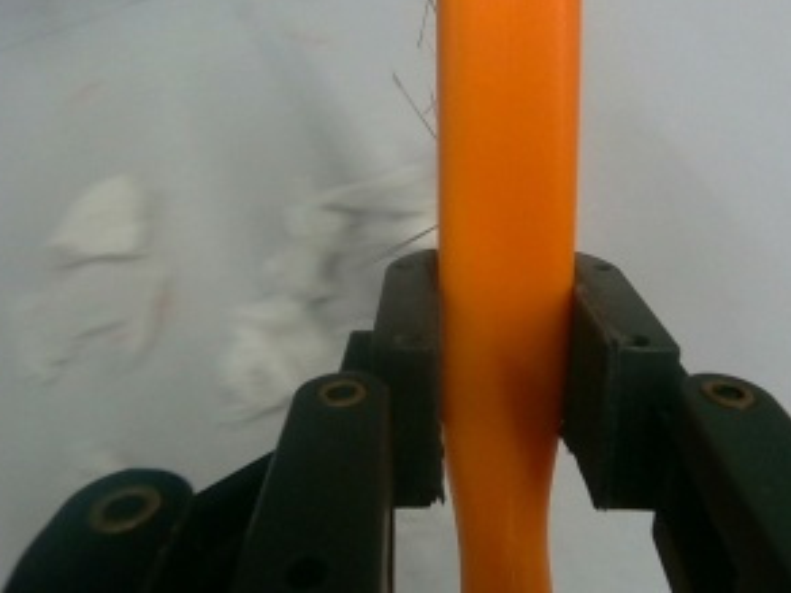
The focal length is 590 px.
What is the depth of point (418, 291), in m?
0.09
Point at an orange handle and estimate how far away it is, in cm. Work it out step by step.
Position in the image: (507, 147)
Edges: (437, 268), (572, 268)
Apparent size = 572 - 437 = 135 px
Actual size ≈ 2.1 cm
Distance = focal length · actual size / apparent size = 590 · 2.1 / 135 = 9.2 cm
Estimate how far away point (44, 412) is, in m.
0.21
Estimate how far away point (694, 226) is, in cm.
25.3
